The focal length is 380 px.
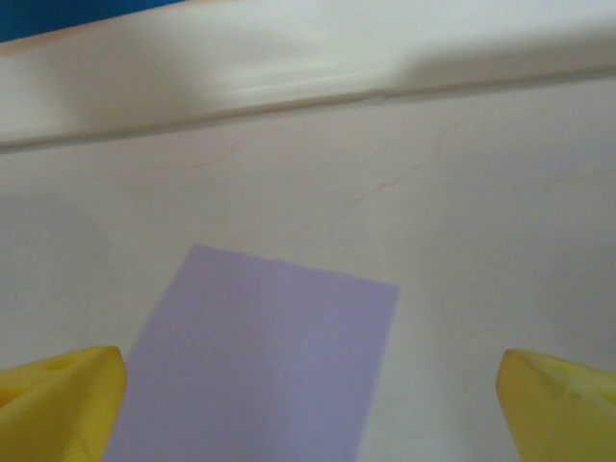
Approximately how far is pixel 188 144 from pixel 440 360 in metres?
0.36

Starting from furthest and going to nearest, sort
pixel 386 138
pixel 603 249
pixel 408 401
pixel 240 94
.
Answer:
pixel 240 94, pixel 386 138, pixel 603 249, pixel 408 401

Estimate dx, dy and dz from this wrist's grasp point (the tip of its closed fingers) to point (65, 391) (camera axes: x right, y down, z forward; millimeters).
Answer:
(-49, -2, -20)

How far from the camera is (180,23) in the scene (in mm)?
409

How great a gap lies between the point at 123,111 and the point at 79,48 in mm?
89

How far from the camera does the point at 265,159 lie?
1.333 ft

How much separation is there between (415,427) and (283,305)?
125mm

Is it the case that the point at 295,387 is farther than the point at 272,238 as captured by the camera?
No

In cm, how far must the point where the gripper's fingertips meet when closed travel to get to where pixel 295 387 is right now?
18.0

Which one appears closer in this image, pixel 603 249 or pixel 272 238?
pixel 603 249

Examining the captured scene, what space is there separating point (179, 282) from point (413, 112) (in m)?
0.29

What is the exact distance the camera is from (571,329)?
0.24 m

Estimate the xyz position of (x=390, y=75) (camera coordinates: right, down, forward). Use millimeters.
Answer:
(95, -176, 427)

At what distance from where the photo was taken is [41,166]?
0.51 metres

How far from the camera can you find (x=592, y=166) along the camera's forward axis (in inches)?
12.04

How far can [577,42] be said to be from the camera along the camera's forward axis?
37.1 cm

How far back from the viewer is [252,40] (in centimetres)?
41.5

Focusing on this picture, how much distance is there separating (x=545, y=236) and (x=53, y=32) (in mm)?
552

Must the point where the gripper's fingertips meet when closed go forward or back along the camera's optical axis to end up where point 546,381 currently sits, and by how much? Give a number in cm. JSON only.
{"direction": "back", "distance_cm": 1.8}

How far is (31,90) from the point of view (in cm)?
50.9

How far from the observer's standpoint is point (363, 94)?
1.463ft

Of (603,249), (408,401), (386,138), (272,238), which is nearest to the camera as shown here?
(408,401)

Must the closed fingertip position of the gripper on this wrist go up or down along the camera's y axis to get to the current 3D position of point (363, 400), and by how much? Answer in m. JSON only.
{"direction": "down", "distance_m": 0.076}

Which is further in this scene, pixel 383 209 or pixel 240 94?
pixel 240 94

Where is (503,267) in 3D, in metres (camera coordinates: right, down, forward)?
(0.144, 0.026, 0.274)

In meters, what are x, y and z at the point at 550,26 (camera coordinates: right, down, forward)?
(0.236, -0.198, 0.362)

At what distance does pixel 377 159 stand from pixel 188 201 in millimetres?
199
